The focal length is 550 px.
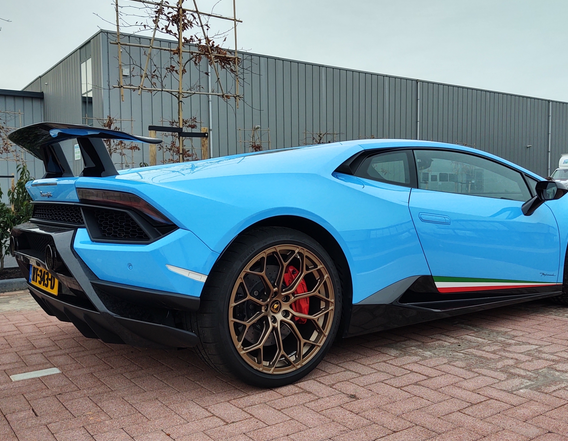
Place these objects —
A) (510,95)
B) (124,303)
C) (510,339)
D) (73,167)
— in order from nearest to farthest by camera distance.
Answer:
(124,303)
(510,339)
(73,167)
(510,95)

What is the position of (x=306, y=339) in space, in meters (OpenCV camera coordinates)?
(0.12, 0.62, 2.83)

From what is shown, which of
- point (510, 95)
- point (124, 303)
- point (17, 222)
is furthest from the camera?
point (510, 95)

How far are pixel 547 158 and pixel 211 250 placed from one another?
1313 inches

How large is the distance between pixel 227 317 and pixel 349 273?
75 centimetres

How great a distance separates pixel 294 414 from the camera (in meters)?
2.38

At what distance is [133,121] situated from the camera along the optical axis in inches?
682

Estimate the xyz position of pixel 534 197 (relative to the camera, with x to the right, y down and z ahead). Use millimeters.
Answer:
(1819, -163, 3911)

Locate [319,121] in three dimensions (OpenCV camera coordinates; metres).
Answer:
(1.40, -3.90, 21.65)

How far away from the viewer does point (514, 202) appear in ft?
12.6

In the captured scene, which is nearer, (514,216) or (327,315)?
(327,315)

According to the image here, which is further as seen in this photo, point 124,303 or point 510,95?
point 510,95

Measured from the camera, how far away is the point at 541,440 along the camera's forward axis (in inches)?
80.6

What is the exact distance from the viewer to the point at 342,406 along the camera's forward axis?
2.44 m

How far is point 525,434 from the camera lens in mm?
2104

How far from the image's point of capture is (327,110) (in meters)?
21.8

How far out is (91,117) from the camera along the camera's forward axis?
19.1 m

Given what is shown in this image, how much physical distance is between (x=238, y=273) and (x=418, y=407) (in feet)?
3.31

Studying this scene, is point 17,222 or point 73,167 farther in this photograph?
point 73,167

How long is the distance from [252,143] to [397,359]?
15810 millimetres

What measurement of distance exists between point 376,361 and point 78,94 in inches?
735

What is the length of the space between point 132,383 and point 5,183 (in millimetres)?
21006

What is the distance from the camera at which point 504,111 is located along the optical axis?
28775 millimetres
